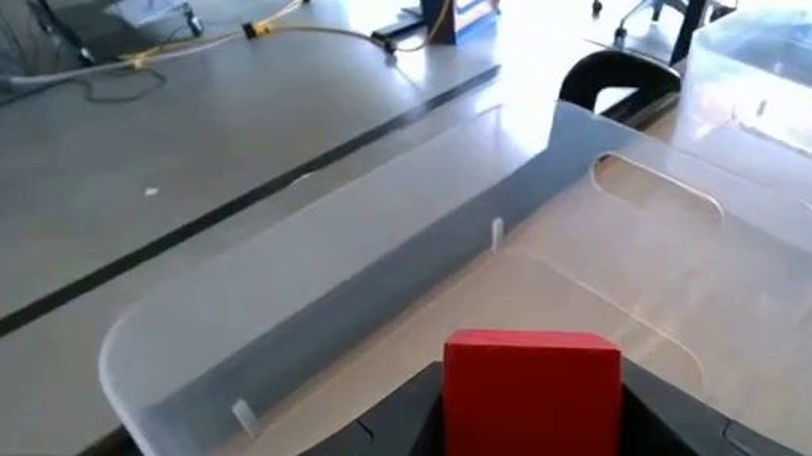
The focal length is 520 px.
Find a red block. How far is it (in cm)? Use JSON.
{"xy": [531, 398], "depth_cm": 8.1}
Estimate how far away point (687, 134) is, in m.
0.293
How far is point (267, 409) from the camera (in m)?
0.202
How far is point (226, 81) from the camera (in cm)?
213.2
